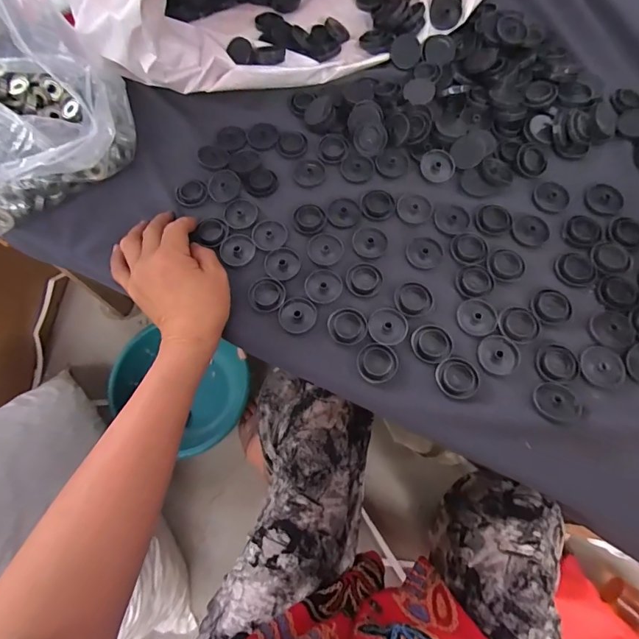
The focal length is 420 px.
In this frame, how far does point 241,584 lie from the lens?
15.66 inches

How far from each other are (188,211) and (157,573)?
54.6cm

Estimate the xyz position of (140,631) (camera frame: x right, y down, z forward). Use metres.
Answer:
(-0.267, 0.465, 0.621)

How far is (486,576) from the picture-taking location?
39.6 centimetres

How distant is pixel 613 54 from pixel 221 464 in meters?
0.818

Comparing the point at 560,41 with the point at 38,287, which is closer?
the point at 560,41

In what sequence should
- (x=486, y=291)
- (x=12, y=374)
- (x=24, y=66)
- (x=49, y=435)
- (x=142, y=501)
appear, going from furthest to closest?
(x=12, y=374) → (x=49, y=435) → (x=24, y=66) → (x=486, y=291) → (x=142, y=501)

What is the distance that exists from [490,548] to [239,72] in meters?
0.521

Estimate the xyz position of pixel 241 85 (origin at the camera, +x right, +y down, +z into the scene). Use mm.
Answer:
(-83, -245, 436)

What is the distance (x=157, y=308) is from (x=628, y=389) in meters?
0.392

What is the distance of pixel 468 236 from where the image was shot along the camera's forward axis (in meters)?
0.401

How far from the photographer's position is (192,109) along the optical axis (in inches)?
17.31

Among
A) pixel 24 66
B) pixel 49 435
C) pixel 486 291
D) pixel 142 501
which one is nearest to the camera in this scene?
pixel 142 501

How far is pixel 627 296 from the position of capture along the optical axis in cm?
38.1

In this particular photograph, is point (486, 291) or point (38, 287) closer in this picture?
point (486, 291)

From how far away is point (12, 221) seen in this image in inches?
16.31

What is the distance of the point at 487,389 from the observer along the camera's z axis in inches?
14.01

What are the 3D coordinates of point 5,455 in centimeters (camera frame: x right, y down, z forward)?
(-40.3, 17.4, 52.2)

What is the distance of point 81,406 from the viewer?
2.172ft

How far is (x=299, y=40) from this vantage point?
1.550 ft

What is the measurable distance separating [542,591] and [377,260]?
0.326m

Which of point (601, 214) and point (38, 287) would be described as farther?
point (38, 287)

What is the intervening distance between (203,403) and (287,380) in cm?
45.2
